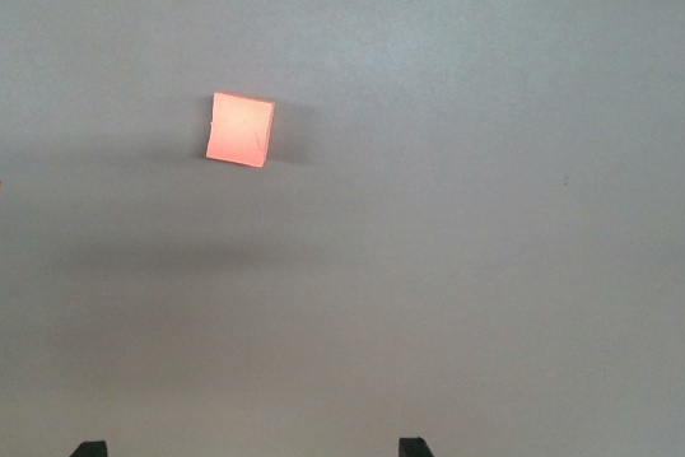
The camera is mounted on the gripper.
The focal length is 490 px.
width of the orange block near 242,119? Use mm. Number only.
56
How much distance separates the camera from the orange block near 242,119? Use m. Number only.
0.479
